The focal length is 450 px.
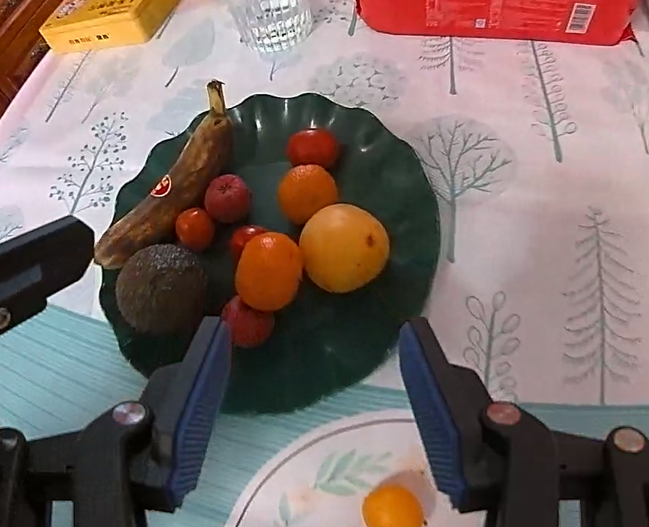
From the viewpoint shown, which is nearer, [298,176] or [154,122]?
[298,176]

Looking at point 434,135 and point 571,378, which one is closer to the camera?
point 571,378

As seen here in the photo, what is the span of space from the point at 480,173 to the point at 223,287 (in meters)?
0.200

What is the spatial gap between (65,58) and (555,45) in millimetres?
592

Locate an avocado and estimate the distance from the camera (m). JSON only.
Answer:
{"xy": [161, 291], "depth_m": 0.244}

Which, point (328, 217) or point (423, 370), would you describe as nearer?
point (423, 370)

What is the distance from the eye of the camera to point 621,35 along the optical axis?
0.342 m

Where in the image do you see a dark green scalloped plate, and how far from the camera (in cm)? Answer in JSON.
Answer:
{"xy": [407, 178], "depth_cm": 29.3}

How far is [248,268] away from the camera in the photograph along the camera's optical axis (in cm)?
24.8

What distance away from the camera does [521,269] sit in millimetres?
276

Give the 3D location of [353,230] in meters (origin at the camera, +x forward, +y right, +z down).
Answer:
(0.249, 0.016, -0.018)

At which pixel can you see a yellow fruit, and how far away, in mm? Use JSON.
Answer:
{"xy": [344, 249], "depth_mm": 249}

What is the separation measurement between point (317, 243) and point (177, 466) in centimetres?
19.3

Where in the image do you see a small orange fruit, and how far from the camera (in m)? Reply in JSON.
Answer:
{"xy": [393, 512], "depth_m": 0.209}

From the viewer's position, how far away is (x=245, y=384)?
0.260m

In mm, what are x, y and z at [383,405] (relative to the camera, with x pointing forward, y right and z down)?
(257, 35, 86)

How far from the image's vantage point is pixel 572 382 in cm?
24.1

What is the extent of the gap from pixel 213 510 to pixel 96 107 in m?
0.404

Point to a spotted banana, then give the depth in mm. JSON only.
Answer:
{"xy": [175, 193], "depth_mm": 300}

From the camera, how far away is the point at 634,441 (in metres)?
0.067

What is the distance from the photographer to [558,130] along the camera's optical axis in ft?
1.027

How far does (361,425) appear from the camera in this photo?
0.255 m
